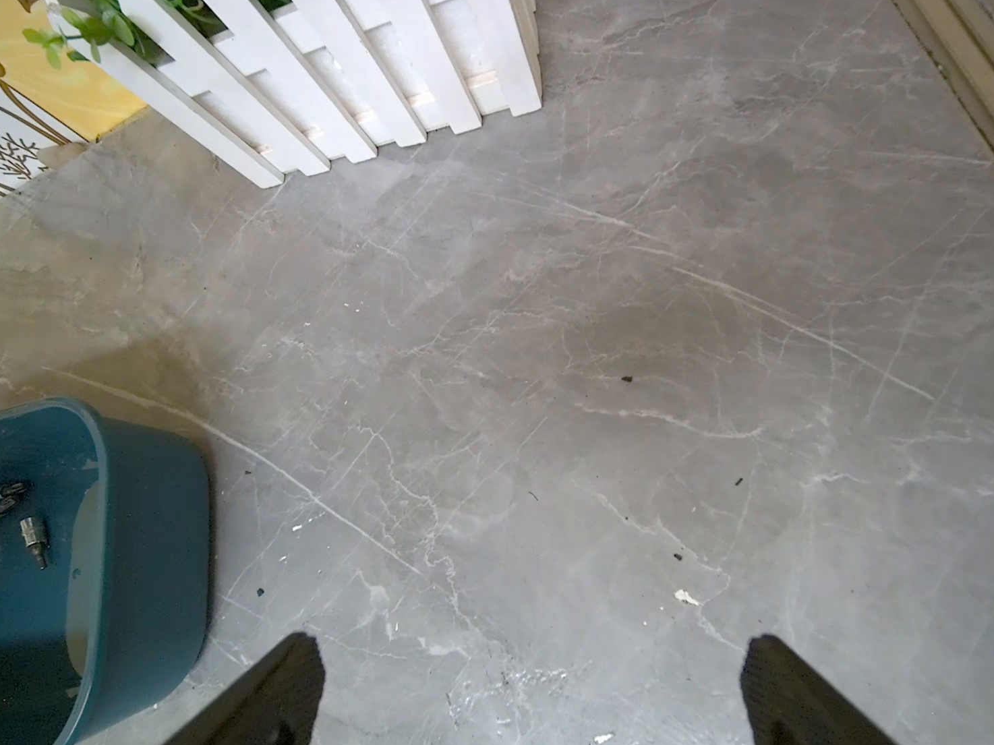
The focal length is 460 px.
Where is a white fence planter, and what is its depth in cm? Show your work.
Position in the image: (336, 75)
Edges: (129, 90), (540, 90)
Size in pixels = 540 - 129 = 411 px
True size ≈ 21.8 cm
Depth = focal length * true size / size in pixels = 460 * 21.8 / 411 = 24.4 cm
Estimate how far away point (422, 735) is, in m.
0.22
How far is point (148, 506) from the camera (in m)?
0.23
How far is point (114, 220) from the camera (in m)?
0.36
